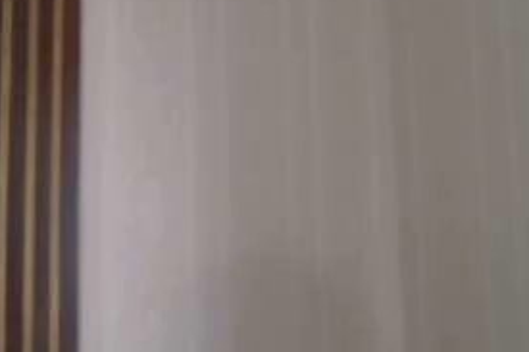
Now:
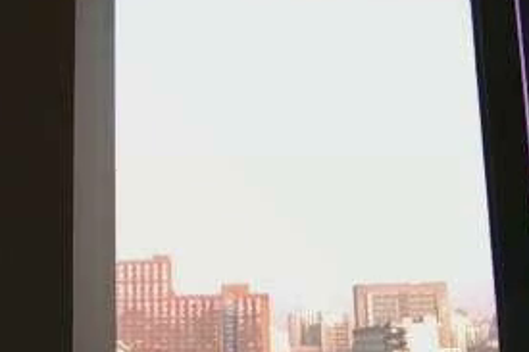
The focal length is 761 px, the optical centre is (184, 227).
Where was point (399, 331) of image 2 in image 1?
out of view
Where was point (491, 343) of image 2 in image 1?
out of view
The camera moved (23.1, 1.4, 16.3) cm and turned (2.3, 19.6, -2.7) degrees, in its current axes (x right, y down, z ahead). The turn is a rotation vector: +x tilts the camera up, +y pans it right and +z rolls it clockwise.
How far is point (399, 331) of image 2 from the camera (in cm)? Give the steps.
Match in image 1: out of view, so can't triangulate
Estimated depth ~ 223.2 cm
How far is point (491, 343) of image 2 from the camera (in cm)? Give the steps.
Match in image 1: out of view, so can't triangulate
Estimated depth ~ 221.4 cm
